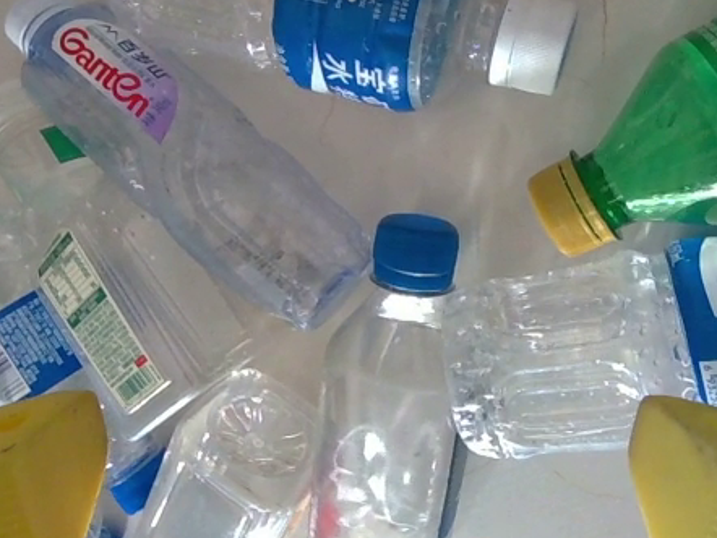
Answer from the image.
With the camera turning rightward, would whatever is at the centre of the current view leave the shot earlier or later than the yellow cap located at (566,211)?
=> earlier
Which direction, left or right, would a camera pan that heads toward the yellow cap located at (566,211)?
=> right
